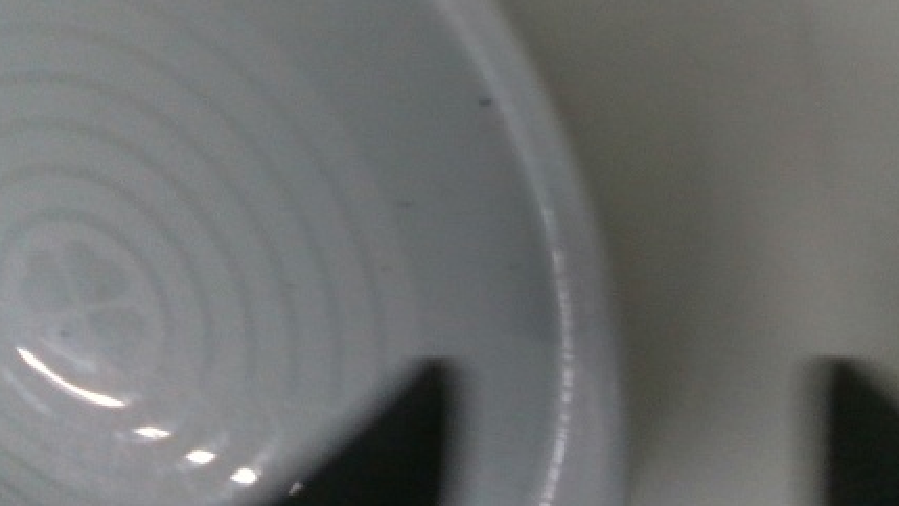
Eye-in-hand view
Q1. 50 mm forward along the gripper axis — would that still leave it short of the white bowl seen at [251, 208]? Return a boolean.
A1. false

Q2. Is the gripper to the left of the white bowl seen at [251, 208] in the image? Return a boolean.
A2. false

